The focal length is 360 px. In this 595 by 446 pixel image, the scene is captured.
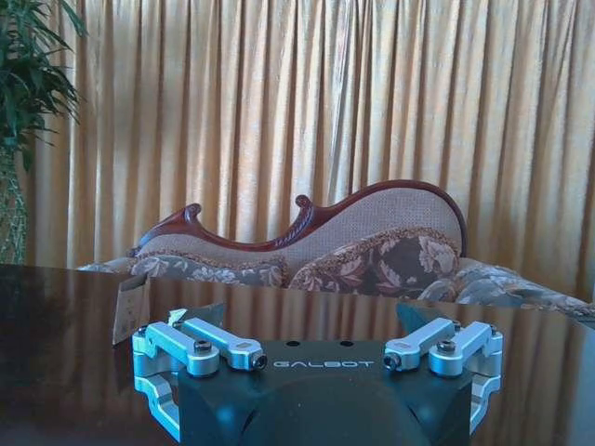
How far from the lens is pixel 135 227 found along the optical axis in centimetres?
246.8

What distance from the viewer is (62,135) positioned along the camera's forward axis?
7.893ft

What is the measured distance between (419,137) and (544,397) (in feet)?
7.06

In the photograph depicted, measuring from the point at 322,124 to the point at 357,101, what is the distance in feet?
0.85

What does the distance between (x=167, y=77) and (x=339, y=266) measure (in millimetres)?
1713

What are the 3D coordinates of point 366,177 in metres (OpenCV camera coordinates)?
(0.466, -0.303, 2.327)

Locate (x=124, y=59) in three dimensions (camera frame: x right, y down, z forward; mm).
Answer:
(-1103, -1078, 2348)

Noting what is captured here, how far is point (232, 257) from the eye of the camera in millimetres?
1752

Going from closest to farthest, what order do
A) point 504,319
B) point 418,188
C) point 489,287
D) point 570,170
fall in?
point 504,319, point 489,287, point 418,188, point 570,170

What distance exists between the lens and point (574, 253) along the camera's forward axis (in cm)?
223.8

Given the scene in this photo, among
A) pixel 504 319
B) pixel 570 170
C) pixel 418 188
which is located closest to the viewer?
pixel 504 319

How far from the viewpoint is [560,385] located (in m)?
0.36

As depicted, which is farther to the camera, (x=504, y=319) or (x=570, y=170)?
(x=570, y=170)

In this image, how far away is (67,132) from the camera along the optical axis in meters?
2.40

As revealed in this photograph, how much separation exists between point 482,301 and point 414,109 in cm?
157.5

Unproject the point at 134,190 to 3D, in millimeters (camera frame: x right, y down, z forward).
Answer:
(-1072, -238, 2440)

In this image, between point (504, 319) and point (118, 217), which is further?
point (118, 217)

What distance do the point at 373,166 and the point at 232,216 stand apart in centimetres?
96.0

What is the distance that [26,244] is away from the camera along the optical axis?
246.7 cm

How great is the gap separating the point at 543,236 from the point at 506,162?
0.52 meters

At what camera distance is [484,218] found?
2.27 metres

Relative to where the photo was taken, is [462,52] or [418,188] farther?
[462,52]

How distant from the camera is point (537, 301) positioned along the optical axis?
99.9cm
